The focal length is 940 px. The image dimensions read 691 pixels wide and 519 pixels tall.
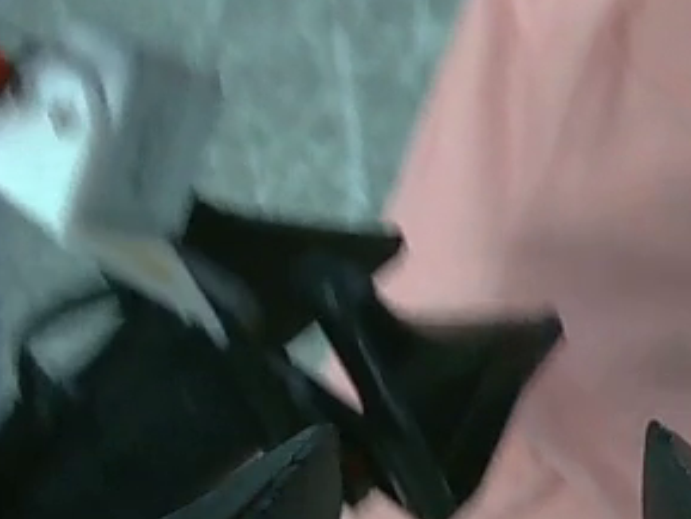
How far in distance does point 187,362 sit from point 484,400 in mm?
91

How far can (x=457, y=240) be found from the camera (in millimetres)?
447

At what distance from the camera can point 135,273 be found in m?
0.249

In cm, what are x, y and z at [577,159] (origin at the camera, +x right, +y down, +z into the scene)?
(9.9, -4.3, 39.5)

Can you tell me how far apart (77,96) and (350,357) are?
0.284ft

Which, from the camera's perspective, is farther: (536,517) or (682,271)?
(536,517)

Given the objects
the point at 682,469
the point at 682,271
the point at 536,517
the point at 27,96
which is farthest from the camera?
the point at 536,517

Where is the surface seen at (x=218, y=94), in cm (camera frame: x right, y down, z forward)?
(-2.9, -3.9, 23.7)

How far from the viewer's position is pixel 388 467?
0.268 meters

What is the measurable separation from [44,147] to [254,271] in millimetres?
126

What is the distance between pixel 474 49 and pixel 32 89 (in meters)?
0.264

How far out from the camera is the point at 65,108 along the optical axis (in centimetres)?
21.9

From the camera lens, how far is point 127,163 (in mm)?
224

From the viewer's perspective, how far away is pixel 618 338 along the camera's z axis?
372mm

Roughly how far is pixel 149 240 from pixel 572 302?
0.693 feet

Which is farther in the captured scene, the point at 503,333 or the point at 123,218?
the point at 503,333

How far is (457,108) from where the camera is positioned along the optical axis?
45.3 cm

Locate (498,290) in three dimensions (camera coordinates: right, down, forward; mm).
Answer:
(70, 14, 424)

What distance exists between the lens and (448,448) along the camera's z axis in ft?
0.920

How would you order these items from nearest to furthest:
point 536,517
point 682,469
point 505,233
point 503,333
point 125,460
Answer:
point 682,469
point 125,460
point 503,333
point 536,517
point 505,233

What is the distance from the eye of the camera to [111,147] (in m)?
0.220

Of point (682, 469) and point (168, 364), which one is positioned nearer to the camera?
point (682, 469)

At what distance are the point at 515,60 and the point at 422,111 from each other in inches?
2.46
